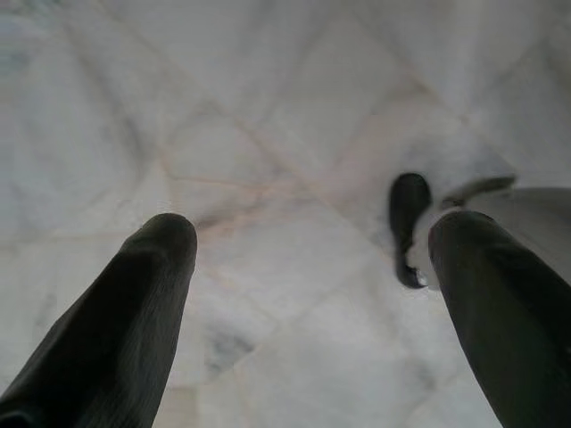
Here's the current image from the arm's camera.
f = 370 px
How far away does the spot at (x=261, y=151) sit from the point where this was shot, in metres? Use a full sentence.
The camera sees the spot at (x=261, y=151) at a depth of 0.593 m.
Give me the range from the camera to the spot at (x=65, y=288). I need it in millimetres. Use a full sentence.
The estimated depth of the spot at (x=65, y=288) from the camera is 671 mm.
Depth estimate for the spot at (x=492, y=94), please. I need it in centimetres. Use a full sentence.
The spot at (x=492, y=94) lies at roughly 54.6 cm from the camera.
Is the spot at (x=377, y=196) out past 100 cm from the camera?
No.
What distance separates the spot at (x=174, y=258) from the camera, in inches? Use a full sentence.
Relative to the camera, the spot at (x=174, y=258) sits at a depth of 3.2 in.
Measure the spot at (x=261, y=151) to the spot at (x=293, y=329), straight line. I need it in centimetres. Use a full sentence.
A straight line from the spot at (x=261, y=151) to the spot at (x=293, y=329) would be 30.6 cm long.
